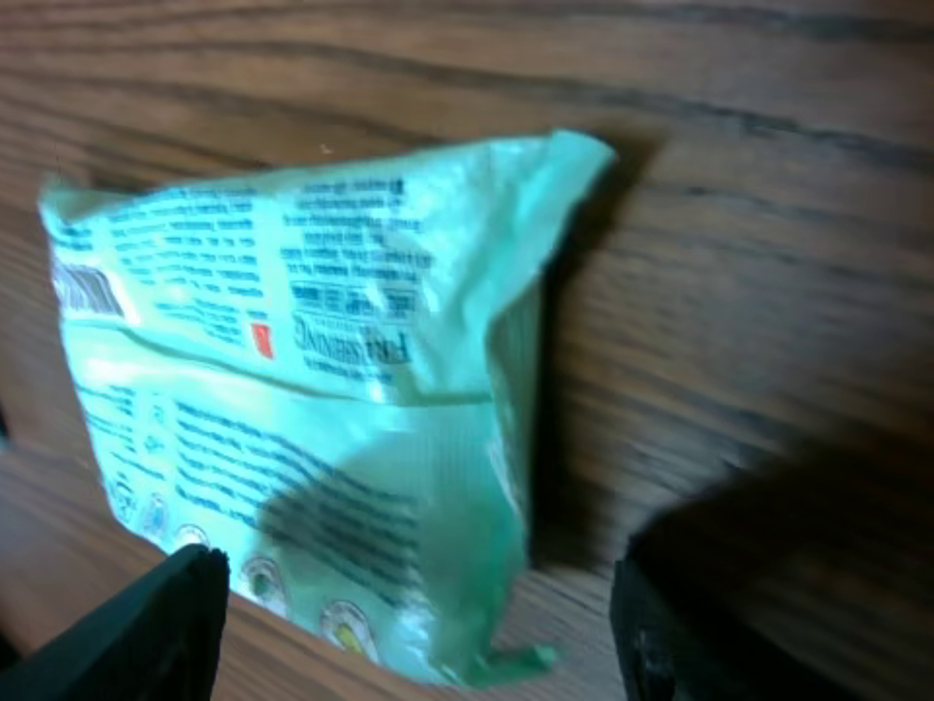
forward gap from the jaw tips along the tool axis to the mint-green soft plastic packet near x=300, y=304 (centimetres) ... 1.6
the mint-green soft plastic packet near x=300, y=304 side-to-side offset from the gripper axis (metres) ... 0.018 to the left
